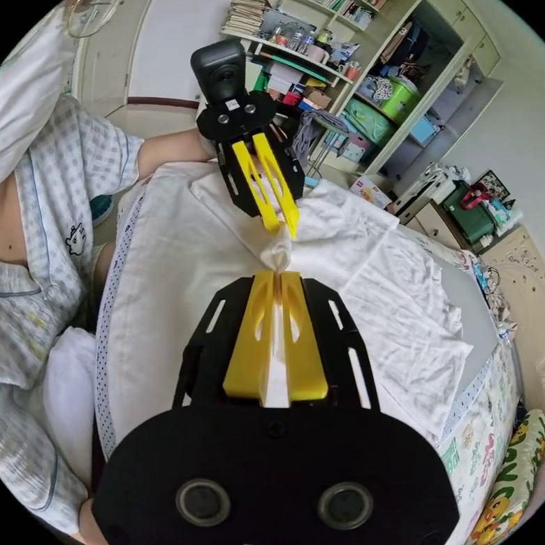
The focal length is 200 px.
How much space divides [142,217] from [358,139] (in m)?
2.657

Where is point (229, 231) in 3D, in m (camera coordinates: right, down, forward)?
(-0.069, -0.065, 0.309)

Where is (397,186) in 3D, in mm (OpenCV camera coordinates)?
(1847, -1307, 2450)

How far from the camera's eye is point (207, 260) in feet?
0.887

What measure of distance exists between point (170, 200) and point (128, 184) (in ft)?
0.478

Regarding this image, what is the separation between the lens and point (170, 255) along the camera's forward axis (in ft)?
0.820

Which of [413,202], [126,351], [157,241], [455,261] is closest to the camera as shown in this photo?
[126,351]

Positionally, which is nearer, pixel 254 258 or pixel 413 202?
pixel 254 258

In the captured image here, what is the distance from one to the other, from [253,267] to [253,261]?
0.011m

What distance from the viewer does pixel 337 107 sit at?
5.302 ft

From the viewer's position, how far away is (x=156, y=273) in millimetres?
231

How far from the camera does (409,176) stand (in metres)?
2.211

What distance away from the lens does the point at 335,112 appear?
1.665 m

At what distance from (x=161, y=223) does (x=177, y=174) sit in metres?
0.120

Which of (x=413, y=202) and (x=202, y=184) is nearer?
(x=202, y=184)

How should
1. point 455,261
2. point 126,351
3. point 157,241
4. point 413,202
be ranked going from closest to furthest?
point 126,351 → point 157,241 → point 455,261 → point 413,202

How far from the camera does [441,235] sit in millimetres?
1400

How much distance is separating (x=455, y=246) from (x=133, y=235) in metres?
2.090

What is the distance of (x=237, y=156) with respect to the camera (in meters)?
0.182

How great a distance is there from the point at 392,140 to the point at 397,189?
0.899m

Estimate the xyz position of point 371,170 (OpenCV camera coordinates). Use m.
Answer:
(1.241, -1.311, 2.141)

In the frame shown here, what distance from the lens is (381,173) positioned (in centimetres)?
242.2

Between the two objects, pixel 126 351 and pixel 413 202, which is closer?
pixel 126 351
